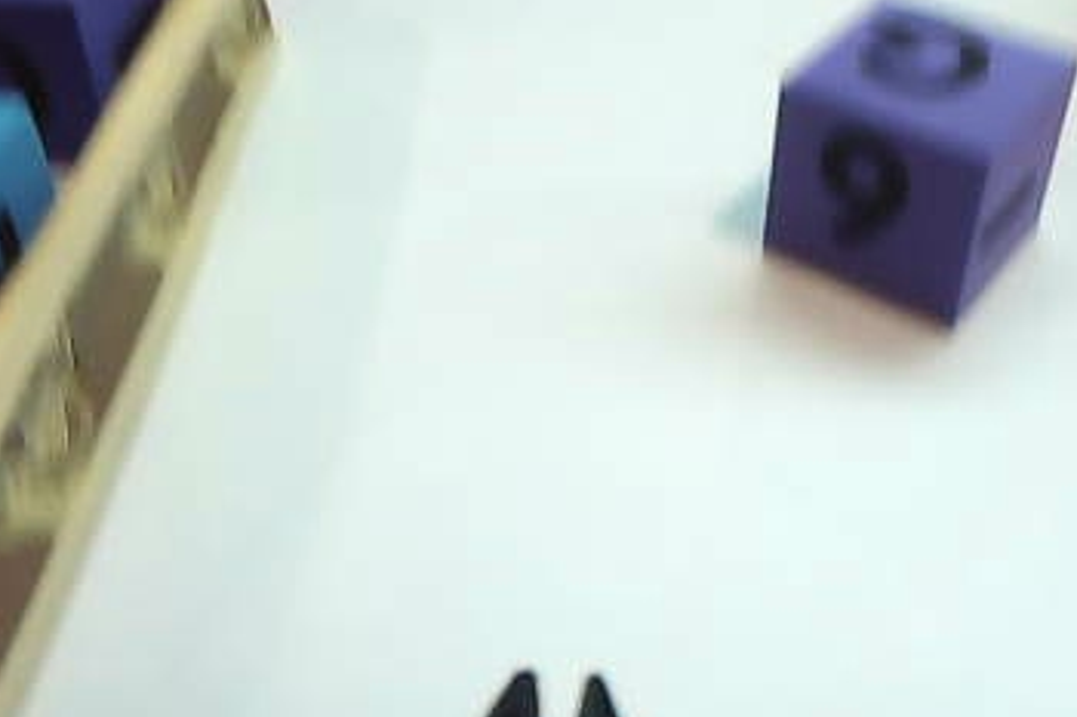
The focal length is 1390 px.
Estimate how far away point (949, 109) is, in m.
0.292
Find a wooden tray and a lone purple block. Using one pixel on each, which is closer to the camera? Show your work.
Wooden tray: at (53, 413), depth ≈ 24.8 cm
Lone purple block: at (918, 158), depth ≈ 28.8 cm
Compare the depths: 24.8 < 28.8
Answer: wooden tray
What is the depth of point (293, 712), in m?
0.226
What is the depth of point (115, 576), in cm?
24.6
